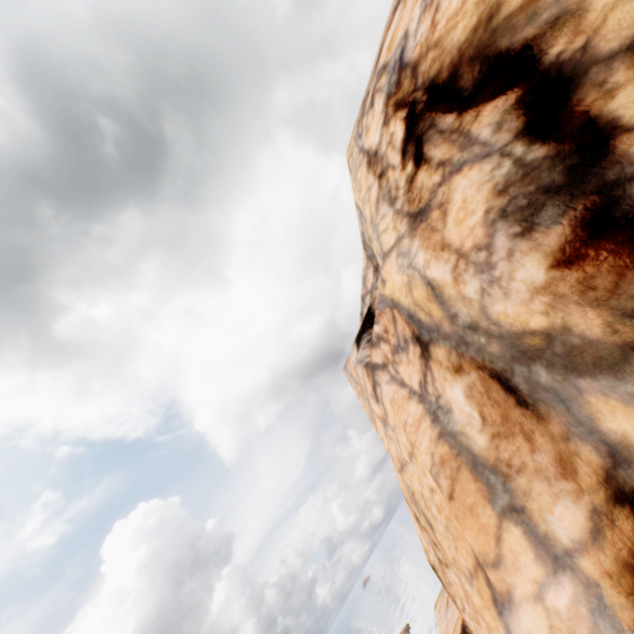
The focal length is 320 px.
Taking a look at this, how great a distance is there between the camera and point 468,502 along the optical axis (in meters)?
2.89

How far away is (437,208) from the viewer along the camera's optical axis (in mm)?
2926

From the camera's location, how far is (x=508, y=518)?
252cm

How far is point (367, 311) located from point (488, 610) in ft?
17.5

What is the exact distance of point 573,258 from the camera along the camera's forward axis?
1858 mm

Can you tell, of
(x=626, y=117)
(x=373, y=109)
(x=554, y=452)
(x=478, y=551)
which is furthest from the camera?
(x=373, y=109)

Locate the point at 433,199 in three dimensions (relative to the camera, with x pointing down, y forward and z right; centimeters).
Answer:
(-111, 299, 110)

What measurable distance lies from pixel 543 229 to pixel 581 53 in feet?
4.35

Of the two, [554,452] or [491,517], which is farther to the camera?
[491,517]

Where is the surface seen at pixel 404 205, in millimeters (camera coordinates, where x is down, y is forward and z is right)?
(-1206, 3430, 949)

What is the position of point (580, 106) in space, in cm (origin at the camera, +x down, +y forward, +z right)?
(-143, 216, 179)

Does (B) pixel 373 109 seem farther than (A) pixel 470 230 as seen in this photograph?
Yes

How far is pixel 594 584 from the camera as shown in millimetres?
1959

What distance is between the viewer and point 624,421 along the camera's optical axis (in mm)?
1795

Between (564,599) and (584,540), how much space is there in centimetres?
43

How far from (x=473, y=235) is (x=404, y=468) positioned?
3.57 metres

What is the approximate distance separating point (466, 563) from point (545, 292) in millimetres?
3133

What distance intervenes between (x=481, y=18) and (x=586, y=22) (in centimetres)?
104

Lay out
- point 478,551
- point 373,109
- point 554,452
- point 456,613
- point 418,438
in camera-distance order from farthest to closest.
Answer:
point 456,613 > point 373,109 > point 418,438 > point 478,551 > point 554,452

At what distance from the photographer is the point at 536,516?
7.68 feet

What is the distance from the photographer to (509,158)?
2418 millimetres

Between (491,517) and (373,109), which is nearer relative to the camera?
(491,517)

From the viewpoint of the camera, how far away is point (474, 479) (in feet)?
9.45
